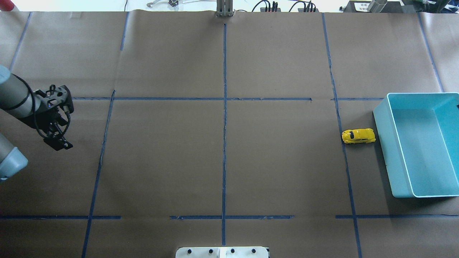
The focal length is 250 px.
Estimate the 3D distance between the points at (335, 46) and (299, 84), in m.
0.227
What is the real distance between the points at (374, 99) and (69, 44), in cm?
117.0
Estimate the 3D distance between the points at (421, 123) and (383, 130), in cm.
17.0
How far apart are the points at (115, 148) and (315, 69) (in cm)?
76.5
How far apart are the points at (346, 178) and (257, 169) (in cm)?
28.5
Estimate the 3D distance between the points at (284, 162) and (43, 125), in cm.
70.2
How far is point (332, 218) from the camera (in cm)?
75.9
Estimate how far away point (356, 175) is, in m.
0.803
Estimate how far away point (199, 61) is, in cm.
95.0
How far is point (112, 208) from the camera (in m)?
0.762
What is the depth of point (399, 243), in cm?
73.6
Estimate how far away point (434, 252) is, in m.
0.732
